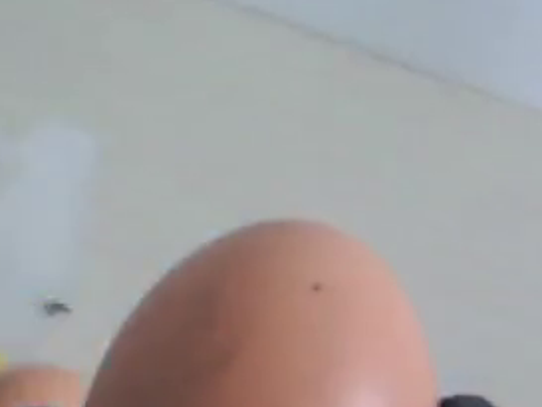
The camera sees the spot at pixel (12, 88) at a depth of 42 centimetres.
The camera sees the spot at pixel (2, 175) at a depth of 28 centimetres.
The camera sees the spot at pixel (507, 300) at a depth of 38 centimetres.
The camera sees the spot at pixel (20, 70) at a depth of 43 centimetres.
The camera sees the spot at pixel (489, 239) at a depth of 41 centimetres.
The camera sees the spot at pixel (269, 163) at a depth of 42 centimetres.
